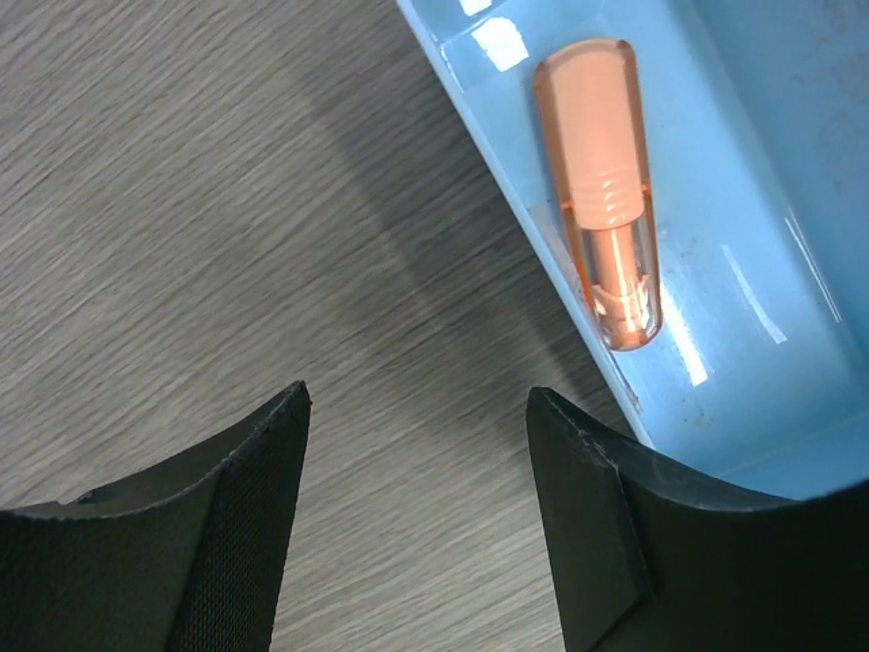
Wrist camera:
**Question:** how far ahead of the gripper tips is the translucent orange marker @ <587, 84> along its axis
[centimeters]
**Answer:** 5.7 centimeters

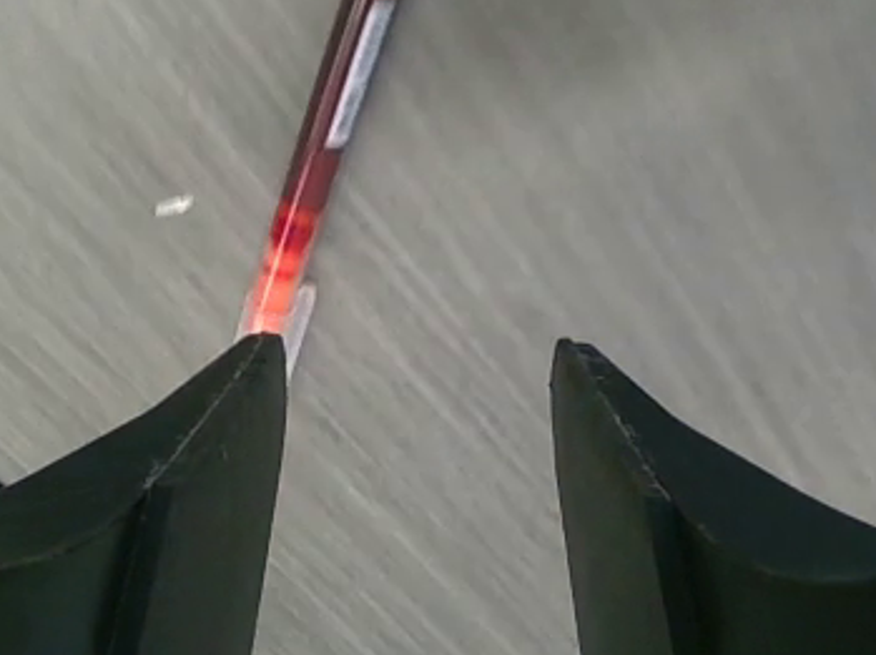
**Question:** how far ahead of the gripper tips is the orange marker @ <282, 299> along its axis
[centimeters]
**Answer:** 4.7 centimeters

